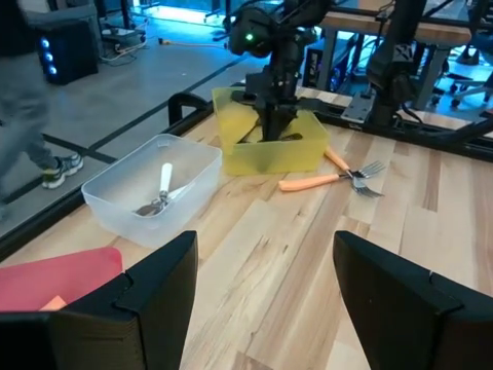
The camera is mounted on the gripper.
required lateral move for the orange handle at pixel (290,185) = right
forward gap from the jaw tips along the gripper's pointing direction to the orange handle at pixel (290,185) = 41.8 cm
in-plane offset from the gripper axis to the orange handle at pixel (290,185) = 7.8 cm to the right / 12.7 cm down
